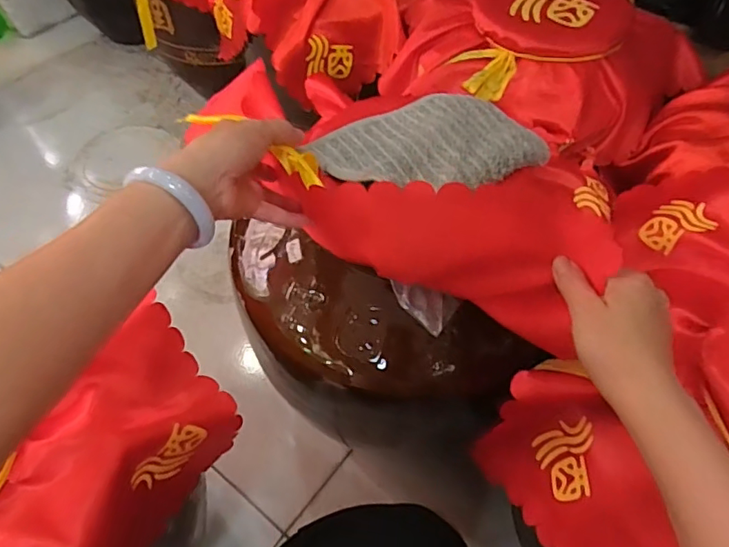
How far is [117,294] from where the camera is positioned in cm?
29.4

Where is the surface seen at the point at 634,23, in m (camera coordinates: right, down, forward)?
(0.340, -0.316, 0.679)

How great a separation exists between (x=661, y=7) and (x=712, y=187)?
379mm

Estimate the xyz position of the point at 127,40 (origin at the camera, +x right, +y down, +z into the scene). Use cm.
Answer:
(-57.6, -56.7, 129.1)

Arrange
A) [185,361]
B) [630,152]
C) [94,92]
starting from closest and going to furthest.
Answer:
[185,361]
[630,152]
[94,92]

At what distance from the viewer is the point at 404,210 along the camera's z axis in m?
0.395

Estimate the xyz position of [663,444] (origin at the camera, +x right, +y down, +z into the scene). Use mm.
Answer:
(156, 89, 282)

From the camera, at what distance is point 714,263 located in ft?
1.532

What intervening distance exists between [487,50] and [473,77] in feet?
0.142

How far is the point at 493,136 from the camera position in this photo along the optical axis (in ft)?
1.632

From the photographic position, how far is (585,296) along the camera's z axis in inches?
13.38

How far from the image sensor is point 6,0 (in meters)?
1.268

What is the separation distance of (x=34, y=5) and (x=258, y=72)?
1184mm

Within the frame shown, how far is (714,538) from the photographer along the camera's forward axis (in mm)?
255

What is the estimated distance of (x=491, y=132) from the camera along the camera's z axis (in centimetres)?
50.2

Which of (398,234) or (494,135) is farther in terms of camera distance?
(494,135)

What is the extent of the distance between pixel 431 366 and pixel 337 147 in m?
0.229

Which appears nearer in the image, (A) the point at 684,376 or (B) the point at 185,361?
(A) the point at 684,376

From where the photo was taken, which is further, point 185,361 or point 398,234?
point 185,361

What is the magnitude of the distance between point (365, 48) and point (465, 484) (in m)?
0.638

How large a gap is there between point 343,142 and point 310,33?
33.0cm

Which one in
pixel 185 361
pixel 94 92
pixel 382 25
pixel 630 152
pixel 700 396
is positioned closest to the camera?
pixel 700 396

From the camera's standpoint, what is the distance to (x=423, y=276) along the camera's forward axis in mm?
437
